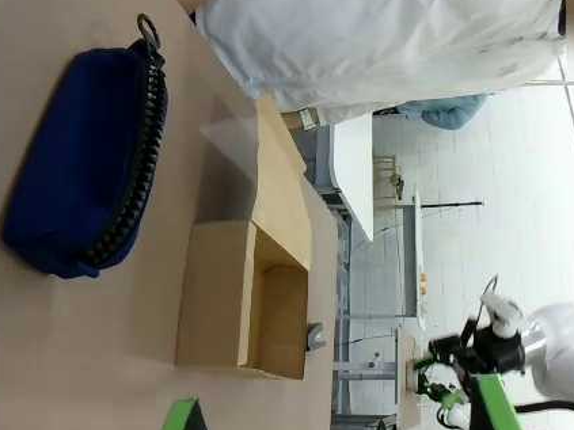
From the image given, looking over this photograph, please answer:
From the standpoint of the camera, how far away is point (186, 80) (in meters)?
0.634

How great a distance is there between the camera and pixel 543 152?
4.239 m

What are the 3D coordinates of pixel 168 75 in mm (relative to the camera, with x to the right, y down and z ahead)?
(-150, -176, 594)

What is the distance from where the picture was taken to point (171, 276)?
0.579 meters

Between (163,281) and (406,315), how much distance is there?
11.396 ft

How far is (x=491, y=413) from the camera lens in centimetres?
11.3

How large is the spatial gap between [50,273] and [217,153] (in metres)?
0.372

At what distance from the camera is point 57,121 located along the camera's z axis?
386 mm

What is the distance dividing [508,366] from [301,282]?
370 millimetres

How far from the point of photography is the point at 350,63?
0.794m

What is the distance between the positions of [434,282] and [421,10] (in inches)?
149.42

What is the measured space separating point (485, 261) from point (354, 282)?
119.6cm

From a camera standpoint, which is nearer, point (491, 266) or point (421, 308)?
point (421, 308)

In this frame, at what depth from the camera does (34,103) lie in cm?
38.5

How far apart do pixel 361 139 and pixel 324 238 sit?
646mm

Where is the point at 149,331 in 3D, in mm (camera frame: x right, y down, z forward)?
(-156, 128, 529)

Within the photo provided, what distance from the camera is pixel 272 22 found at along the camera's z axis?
0.768m

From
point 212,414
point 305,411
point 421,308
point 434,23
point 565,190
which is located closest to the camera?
point 212,414

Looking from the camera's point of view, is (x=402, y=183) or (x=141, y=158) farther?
(x=402, y=183)

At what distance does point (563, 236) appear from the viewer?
12.929 ft

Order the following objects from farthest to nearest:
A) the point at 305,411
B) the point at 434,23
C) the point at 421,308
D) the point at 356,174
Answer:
1. the point at 421,308
2. the point at 356,174
3. the point at 305,411
4. the point at 434,23

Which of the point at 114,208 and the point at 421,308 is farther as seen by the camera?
the point at 421,308

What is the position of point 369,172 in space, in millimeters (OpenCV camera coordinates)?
(312, -162, 1848)
